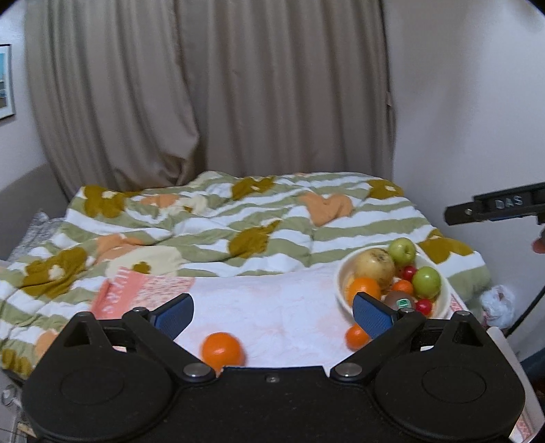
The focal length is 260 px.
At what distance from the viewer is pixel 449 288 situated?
0.335 m

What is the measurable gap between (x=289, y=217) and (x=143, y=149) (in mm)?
934

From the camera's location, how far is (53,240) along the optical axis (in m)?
0.841

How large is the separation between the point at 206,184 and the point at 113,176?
62.4cm

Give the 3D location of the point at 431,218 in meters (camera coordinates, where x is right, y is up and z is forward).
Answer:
(0.770, 0.025, 1.080)

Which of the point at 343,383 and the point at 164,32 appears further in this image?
the point at 164,32

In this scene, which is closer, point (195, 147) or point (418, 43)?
point (418, 43)

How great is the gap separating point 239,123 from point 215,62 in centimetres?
39.0

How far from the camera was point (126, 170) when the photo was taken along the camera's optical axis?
1296 mm

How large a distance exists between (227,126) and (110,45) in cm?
86.8

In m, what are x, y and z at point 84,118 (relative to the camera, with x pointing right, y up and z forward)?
(-1.100, 0.629, 1.123)

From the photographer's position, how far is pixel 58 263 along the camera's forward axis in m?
0.750

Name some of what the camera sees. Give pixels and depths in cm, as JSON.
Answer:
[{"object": "smaller round orange", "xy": [357, 337], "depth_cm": 30.1}, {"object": "larger loose round orange", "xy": [222, 350], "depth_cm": 28.9}, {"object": "white-and-pink cloth", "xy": [272, 307], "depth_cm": 39.5}]

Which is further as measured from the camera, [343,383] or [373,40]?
[373,40]

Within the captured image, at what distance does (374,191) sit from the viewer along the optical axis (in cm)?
112.5

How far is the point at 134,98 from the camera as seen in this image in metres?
1.141

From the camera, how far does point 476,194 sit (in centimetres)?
74.6

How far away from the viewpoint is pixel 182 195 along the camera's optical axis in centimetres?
120.4
